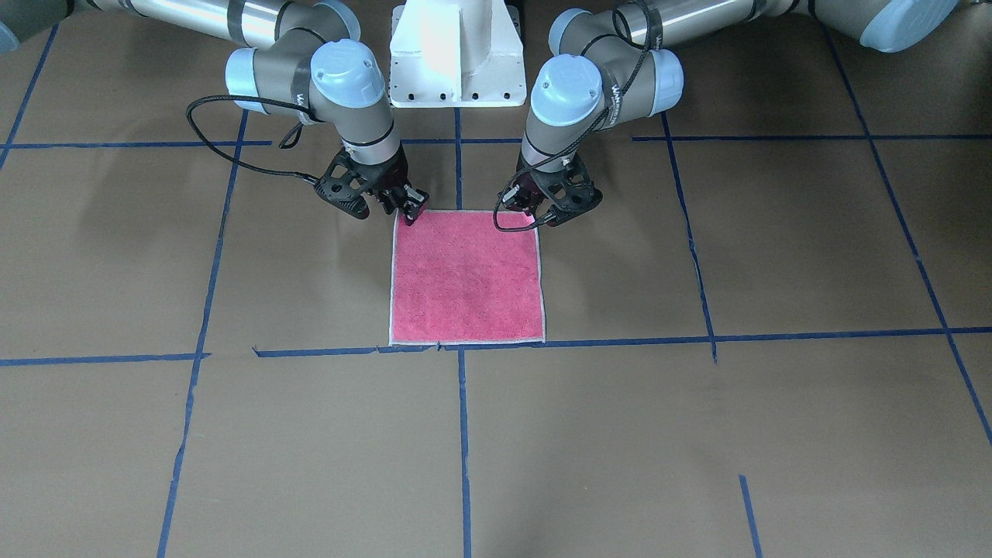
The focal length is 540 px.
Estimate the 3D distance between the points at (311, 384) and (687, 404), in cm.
56.5
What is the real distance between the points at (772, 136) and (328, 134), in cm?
83.4
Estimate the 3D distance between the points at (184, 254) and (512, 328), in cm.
55.0
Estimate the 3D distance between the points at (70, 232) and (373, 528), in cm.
69.2
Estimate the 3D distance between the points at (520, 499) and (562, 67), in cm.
56.3
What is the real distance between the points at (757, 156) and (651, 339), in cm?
44.1
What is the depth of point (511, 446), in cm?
77.7
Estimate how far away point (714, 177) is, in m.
0.983
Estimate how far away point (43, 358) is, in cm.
80.2
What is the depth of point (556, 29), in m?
0.763
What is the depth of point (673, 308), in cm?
87.7
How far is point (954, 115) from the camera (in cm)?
107.9
